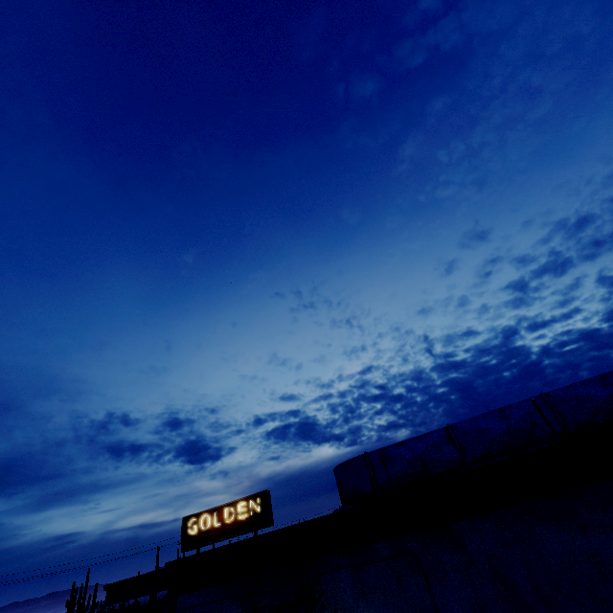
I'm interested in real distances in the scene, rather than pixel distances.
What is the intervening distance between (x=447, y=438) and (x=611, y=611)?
165 centimetres

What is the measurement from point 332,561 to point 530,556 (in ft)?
4.51

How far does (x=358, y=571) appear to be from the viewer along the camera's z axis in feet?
7.64

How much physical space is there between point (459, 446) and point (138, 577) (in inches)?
714

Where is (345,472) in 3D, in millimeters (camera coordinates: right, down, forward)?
(469, 2011, 3709)

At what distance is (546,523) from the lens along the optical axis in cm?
204

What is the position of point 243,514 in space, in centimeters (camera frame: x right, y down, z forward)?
(-321, 1067, 1570)

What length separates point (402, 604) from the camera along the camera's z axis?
2137mm

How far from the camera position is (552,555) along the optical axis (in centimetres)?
197

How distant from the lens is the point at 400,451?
3498 mm

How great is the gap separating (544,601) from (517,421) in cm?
162

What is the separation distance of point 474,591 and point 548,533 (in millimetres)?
621

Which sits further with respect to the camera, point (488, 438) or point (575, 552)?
point (488, 438)

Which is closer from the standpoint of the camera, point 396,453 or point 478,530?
point 478,530

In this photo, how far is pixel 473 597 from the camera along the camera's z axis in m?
2.02

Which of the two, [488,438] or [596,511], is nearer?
[596,511]

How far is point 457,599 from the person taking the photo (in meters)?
2.04

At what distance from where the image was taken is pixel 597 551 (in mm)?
1897

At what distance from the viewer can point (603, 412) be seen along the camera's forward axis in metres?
2.95

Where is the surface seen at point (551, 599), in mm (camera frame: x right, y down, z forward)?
(1499, 1793, 1878)

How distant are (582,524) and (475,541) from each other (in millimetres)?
667
